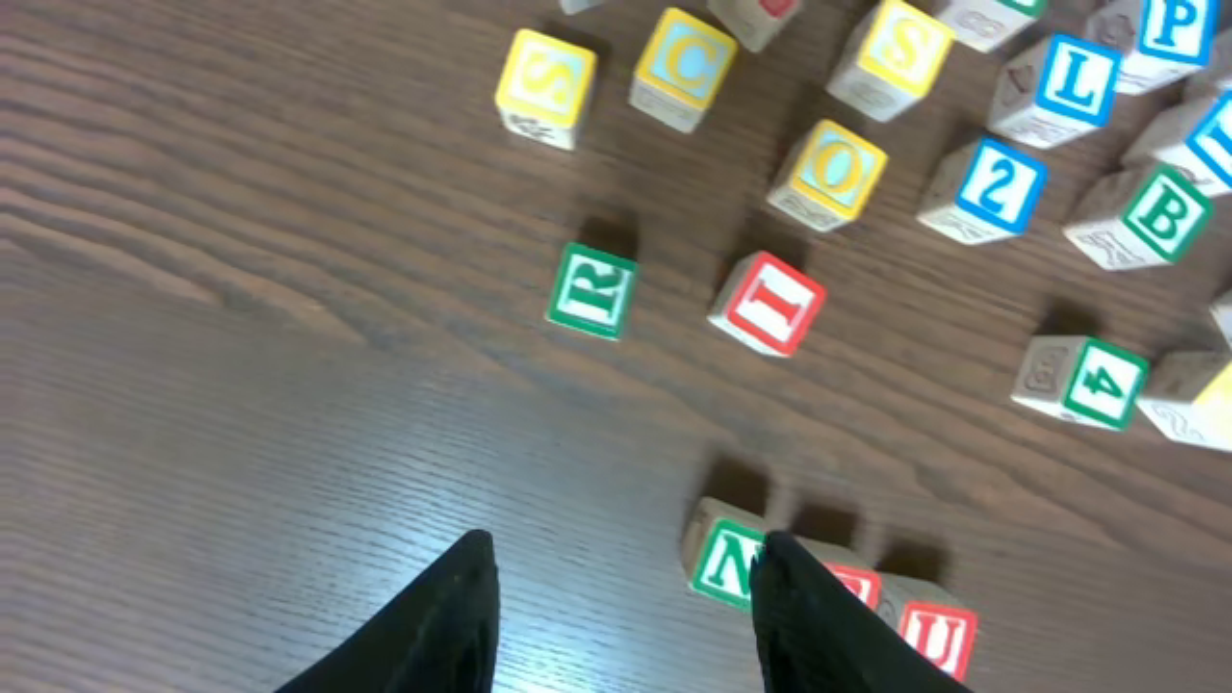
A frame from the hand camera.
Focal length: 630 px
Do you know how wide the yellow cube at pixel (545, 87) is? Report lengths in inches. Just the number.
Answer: 1.3
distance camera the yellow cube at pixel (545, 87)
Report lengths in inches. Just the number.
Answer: 8.9
